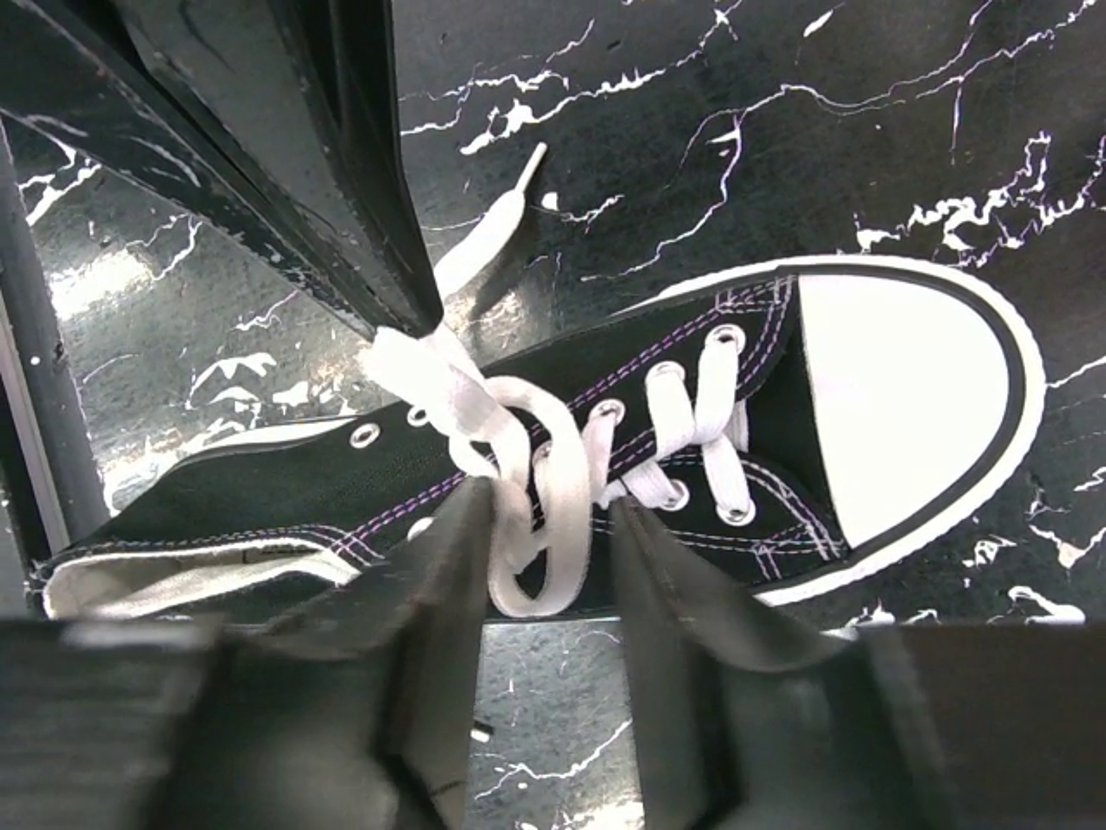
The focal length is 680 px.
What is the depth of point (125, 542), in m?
0.173
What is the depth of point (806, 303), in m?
0.161
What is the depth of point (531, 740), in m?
0.216
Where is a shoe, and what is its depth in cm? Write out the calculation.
Pixel: (813, 414)
Edge pixels: (44, 566), (1045, 383)
Apparent size = sqrt((1045 - 44)^2 + (566 - 383)^2) = 1018 px
Actual size: about 24.2 cm
Depth = focal length * actual size / apparent size = 680 * 24.2 / 1018 = 16.2 cm
